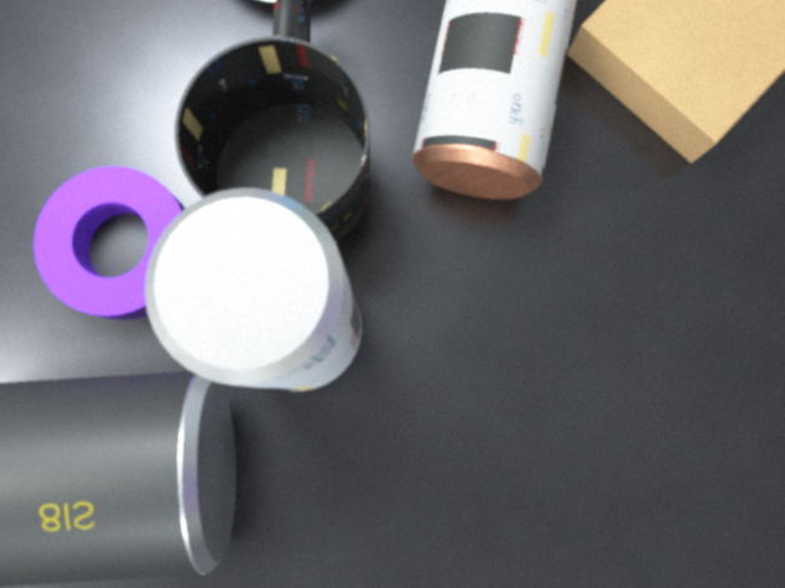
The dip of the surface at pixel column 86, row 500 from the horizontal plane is 7°.
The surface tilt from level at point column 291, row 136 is 0°.
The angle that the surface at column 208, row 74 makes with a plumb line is 2°.
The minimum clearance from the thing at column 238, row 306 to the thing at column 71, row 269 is 3 centimetres.
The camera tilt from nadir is 8°.
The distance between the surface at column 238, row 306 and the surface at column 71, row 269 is 15 centimetres.
